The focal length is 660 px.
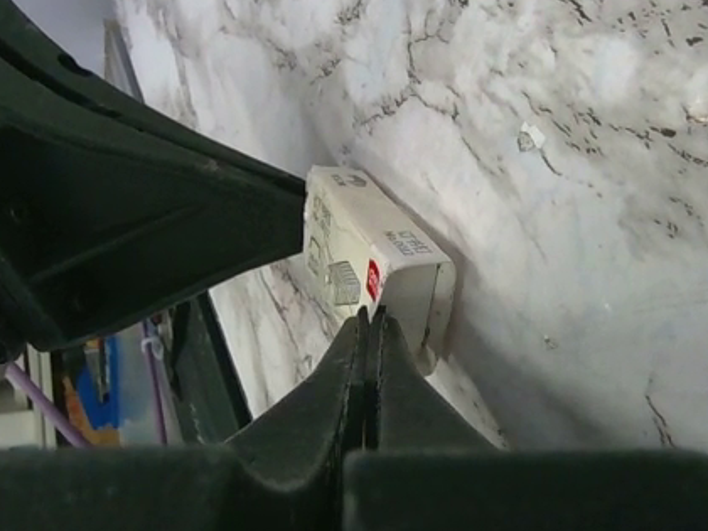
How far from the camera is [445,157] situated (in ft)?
0.486

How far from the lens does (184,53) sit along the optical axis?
0.377 m

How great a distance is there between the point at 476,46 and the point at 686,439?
8.4cm

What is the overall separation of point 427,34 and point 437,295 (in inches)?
2.35

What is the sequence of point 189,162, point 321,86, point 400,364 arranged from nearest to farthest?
point 400,364, point 189,162, point 321,86

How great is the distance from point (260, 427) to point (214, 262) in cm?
10.9

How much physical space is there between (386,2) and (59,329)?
0.121m

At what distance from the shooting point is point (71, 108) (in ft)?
0.542

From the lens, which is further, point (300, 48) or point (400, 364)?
point (300, 48)

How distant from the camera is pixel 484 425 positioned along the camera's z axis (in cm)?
14.5

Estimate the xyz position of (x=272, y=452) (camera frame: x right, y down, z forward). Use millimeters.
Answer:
(-9, 22, 78)

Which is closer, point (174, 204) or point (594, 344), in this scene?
point (594, 344)

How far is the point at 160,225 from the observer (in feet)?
0.590

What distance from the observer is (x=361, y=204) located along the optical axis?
16.2cm

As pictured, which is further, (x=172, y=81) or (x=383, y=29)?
(x=172, y=81)

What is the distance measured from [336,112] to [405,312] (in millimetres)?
78

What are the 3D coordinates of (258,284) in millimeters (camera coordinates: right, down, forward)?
(-41, 8, 291)

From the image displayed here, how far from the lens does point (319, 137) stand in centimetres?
21.3

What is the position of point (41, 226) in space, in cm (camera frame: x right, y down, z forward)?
(-8.2, -1.0, 17.8)

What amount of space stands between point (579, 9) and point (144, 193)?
11.8 centimetres

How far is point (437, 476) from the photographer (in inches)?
1.32

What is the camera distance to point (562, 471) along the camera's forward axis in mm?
33

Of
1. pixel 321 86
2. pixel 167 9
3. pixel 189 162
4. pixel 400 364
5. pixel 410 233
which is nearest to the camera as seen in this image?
pixel 400 364
